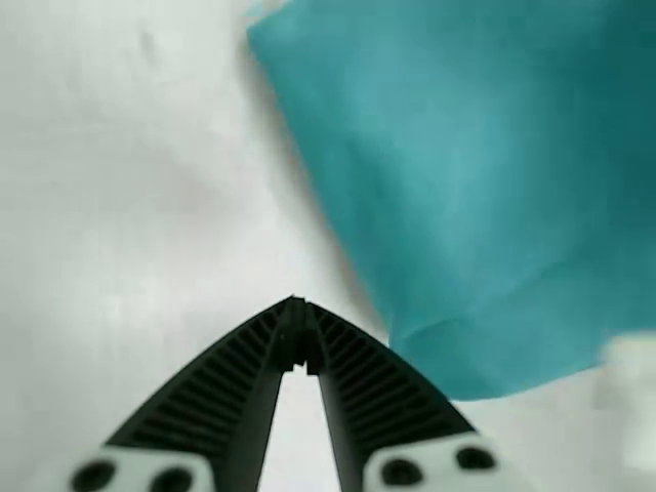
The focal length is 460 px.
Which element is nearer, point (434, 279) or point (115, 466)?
point (115, 466)

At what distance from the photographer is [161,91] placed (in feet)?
0.504

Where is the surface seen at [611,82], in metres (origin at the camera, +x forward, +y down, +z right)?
(0.150, -0.053, 0.092)

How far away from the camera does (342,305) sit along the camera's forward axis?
0.566ft

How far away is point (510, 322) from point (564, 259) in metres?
0.029

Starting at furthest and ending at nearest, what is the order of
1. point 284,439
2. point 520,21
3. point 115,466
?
point 284,439 → point 520,21 → point 115,466

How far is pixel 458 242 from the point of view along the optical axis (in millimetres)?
164

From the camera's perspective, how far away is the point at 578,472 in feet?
0.621

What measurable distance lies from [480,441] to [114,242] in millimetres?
140

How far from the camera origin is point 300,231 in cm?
16.5

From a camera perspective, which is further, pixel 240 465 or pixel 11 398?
pixel 11 398

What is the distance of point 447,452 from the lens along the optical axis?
0.077 metres

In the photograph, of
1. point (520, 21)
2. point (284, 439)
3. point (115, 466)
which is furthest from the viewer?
point (284, 439)

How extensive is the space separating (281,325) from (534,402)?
0.396 feet

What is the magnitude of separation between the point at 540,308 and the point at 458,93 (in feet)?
0.272

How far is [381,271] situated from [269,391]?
0.245 ft

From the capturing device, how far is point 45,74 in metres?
0.153

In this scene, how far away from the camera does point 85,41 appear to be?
150 millimetres

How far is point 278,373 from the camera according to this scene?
4.42 inches

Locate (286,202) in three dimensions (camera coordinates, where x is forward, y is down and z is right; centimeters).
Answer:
(16.3, -1.5, -1.4)

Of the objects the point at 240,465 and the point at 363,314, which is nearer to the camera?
the point at 240,465

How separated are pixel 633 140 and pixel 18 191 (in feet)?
0.692

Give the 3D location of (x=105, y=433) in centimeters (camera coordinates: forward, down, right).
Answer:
(18.9, 7.6, -9.0)
